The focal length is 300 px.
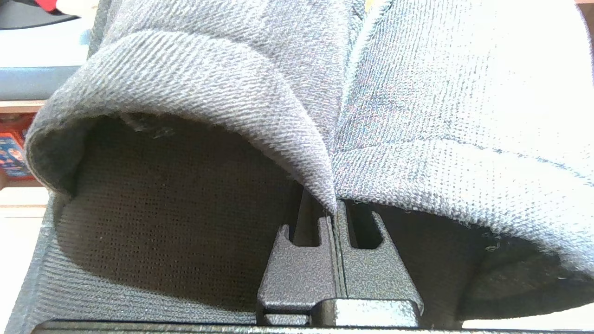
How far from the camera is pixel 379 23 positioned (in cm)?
13.9
